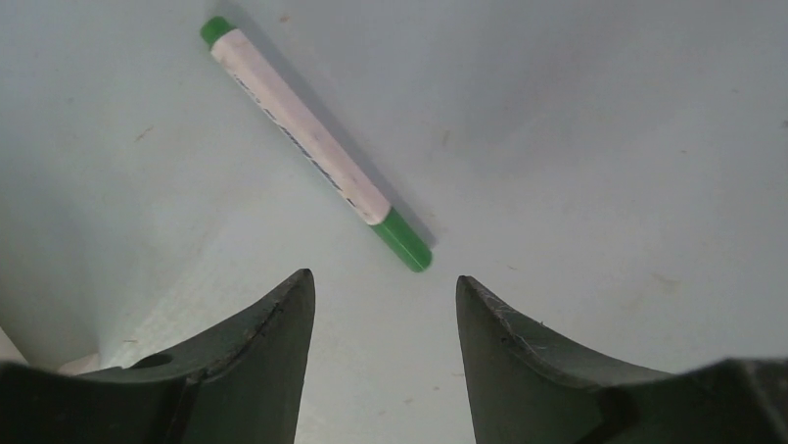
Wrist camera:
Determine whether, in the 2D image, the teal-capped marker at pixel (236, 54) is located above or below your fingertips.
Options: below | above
above
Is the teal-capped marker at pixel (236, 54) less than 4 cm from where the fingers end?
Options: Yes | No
No
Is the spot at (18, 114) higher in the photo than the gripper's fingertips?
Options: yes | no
yes
